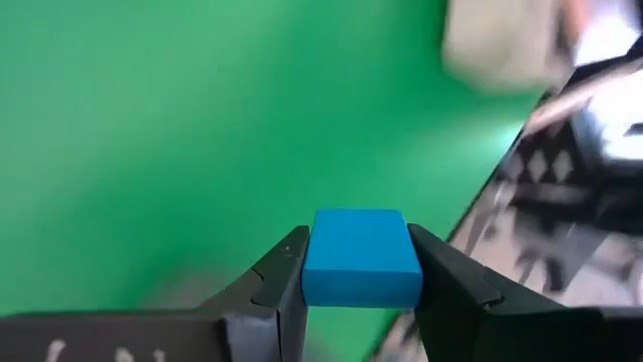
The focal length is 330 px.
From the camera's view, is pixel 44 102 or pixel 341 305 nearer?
pixel 341 305

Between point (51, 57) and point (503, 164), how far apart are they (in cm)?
49.0

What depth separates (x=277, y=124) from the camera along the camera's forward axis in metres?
0.266

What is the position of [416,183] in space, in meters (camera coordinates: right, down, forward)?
(0.102, 0.000, 0.358)

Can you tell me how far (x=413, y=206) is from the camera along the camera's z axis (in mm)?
355

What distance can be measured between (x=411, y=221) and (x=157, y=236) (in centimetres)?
24.8

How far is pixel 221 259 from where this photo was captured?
0.795ft

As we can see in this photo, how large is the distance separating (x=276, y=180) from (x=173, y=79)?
104 millimetres

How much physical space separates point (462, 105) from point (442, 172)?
9.2 centimetres

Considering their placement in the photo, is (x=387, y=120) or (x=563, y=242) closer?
(x=387, y=120)

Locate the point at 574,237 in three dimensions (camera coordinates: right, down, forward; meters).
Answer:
(0.820, 0.177, 1.054)

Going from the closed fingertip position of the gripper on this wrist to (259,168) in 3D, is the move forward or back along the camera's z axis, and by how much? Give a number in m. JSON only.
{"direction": "forward", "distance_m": 0.149}

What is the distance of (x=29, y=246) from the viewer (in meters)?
0.183

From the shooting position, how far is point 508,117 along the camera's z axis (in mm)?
456

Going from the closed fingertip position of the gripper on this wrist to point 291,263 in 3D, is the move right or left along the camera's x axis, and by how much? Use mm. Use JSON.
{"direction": "left", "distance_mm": 17}

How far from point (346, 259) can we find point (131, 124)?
19.2cm

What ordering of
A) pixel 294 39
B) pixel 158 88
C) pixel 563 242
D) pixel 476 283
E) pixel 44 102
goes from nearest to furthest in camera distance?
pixel 476 283, pixel 44 102, pixel 158 88, pixel 294 39, pixel 563 242

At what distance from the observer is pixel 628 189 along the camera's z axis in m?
0.561

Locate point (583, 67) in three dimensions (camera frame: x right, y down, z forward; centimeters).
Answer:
(41.9, -18.7, 52.0)

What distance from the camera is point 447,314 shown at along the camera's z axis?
7.0cm

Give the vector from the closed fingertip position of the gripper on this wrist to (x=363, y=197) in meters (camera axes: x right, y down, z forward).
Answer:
(0.028, -0.006, 0.207)

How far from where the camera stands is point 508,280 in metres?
0.066

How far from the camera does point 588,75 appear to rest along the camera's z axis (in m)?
0.502

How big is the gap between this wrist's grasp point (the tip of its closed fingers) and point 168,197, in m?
0.163

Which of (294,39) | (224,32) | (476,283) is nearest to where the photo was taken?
(476,283)

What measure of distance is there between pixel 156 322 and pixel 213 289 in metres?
0.224

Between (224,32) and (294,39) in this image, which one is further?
(294,39)
